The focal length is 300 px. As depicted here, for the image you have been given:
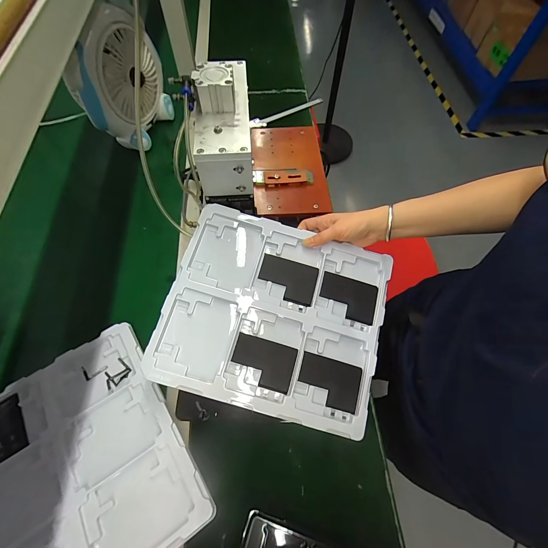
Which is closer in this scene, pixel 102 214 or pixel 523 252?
pixel 523 252

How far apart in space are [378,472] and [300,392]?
179 mm

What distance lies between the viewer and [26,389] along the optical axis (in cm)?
45.9

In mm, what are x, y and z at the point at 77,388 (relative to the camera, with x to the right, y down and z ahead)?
(-301, 175, 457)

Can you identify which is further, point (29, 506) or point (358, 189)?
point (358, 189)

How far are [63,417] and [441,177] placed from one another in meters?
2.346

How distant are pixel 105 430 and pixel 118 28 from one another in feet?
2.490

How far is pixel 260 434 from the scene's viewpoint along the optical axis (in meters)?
0.464

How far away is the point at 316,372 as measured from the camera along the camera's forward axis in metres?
0.432

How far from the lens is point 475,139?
191.8 cm

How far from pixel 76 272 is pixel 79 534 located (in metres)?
0.443

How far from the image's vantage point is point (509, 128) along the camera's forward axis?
1.942 metres

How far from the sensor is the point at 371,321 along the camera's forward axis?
0.457 m

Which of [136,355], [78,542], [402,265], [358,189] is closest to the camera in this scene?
[78,542]

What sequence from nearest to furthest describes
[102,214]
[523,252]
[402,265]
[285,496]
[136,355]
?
[523,252] → [285,496] → [136,355] → [402,265] → [102,214]

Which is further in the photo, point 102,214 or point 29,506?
point 102,214

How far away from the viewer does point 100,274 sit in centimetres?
63.7

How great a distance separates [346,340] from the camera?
0.445m

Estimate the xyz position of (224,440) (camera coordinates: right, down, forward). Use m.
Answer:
(-0.076, 0.255, 0.459)

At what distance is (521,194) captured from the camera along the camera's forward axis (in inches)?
14.85

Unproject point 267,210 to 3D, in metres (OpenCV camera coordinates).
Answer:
(-0.012, -0.115, 0.538)

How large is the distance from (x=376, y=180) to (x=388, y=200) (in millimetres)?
199

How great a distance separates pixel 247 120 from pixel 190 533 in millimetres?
554
